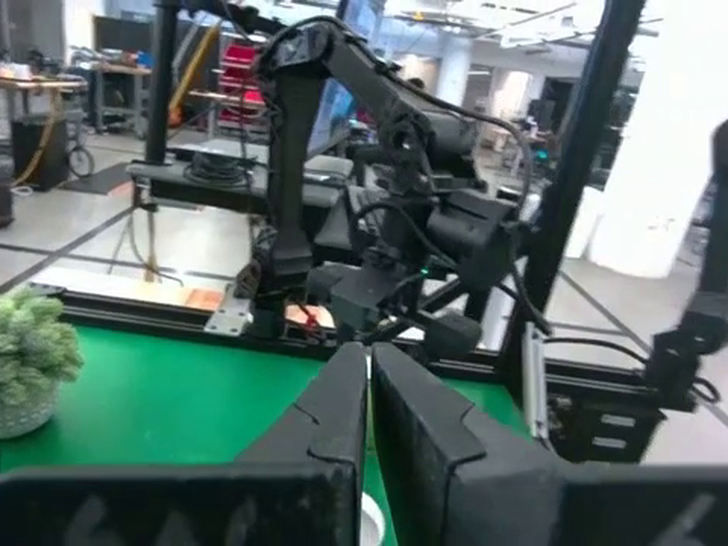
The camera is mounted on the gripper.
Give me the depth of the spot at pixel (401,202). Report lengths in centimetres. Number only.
46.5
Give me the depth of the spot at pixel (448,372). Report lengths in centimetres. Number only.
75.5
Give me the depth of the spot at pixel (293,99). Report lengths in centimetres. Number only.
59.9
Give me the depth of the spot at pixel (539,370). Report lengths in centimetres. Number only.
70.3
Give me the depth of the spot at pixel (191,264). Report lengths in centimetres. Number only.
314.9
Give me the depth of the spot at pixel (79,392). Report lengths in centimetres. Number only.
55.0
